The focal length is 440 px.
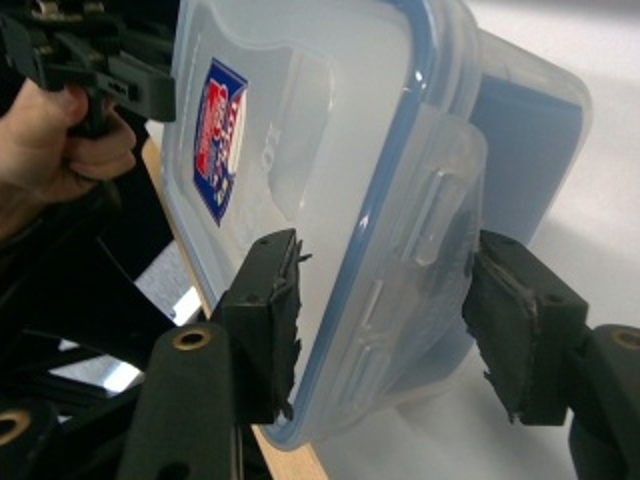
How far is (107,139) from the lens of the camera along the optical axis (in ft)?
0.999

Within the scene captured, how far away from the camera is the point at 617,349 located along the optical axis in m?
0.063

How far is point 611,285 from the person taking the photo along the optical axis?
5.52 inches

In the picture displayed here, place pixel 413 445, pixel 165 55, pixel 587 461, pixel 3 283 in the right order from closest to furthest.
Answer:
1. pixel 587 461
2. pixel 413 445
3. pixel 165 55
4. pixel 3 283

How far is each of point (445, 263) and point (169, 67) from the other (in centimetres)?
23.1

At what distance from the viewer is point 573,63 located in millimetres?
191

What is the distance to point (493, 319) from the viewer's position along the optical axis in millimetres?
85

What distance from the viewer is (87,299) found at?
0.458 metres

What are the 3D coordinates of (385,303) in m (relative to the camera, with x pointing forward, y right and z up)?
(0.092, 0.014, -0.013)

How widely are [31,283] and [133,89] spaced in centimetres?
25.9

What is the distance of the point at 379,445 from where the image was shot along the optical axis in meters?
0.162

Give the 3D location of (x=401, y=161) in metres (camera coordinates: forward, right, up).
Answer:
(0.076, 0.014, 0.014)

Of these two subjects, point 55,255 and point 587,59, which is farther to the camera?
point 55,255

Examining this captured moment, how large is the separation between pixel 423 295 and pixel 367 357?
19mm

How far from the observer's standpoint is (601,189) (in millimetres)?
157

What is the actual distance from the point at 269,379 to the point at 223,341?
0.014 metres

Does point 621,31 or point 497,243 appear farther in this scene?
point 621,31

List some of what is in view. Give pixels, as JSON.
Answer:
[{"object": "container", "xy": [323, 129]}]
